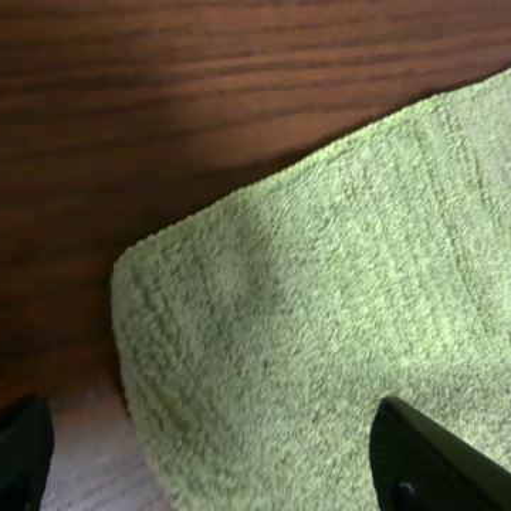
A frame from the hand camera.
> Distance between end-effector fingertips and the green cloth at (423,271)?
10.5 centimeters
